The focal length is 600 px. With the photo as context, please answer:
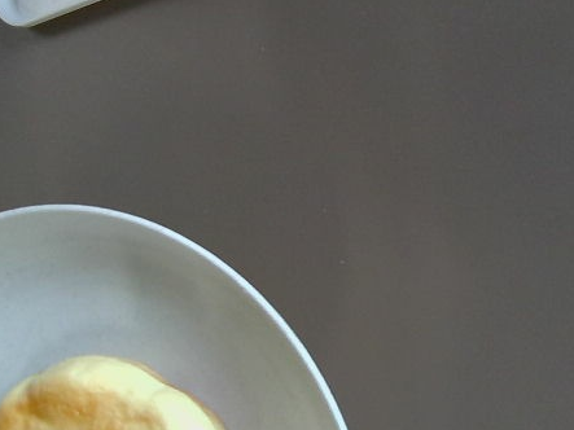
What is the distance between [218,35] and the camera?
1.277 ft

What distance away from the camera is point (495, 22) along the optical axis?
0.318 meters

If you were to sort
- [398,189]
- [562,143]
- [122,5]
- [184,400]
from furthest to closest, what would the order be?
1. [122,5]
2. [398,189]
3. [562,143]
4. [184,400]

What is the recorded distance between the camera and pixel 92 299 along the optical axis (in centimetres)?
21.1

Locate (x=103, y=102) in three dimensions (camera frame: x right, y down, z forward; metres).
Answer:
(-0.129, -0.079, 0.429)

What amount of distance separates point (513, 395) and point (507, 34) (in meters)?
0.193

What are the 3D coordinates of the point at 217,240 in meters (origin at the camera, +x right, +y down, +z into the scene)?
(-0.045, 0.016, 0.390)

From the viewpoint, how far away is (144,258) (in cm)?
19.5

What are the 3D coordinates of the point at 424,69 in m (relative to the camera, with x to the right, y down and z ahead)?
(0.077, -0.082, 0.334)

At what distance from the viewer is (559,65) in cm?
30.5

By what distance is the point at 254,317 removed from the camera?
0.184 metres

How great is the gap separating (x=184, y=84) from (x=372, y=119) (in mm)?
132

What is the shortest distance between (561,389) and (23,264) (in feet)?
0.858

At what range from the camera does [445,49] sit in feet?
1.080

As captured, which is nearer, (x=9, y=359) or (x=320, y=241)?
(x=9, y=359)

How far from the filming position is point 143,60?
414mm

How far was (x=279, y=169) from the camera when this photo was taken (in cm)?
37.1

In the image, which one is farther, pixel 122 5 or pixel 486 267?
pixel 122 5

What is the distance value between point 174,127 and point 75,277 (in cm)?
21.0

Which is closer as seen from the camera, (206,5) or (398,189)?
(398,189)

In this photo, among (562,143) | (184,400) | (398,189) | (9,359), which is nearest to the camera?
(184,400)

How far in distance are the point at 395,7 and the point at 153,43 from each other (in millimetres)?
167

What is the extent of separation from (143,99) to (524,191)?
254 mm
